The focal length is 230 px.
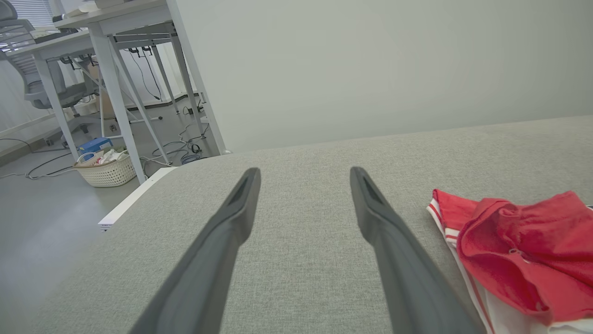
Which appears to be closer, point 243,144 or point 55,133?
point 243,144

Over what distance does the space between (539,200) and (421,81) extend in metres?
0.448

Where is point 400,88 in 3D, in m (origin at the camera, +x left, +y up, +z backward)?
(-0.294, 0.196, -0.632)

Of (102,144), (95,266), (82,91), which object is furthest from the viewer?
(82,91)

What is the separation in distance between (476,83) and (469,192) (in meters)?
0.476

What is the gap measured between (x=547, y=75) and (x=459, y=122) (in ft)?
0.766

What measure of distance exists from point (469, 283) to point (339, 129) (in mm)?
568

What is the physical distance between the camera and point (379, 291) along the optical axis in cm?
20.5

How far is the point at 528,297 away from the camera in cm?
14.5

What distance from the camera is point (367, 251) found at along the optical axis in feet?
0.783

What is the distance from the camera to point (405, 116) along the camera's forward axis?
67.0 cm

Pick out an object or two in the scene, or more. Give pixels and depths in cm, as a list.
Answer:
- white desk (116, 27): 83.6 cm

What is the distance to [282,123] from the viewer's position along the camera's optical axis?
742 mm

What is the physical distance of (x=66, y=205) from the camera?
4.225 ft

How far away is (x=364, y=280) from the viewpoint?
215 millimetres

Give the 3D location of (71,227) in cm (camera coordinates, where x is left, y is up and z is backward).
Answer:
(115.8, -35.3, -110.1)

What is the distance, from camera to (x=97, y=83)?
2018 millimetres

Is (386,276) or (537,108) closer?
(386,276)
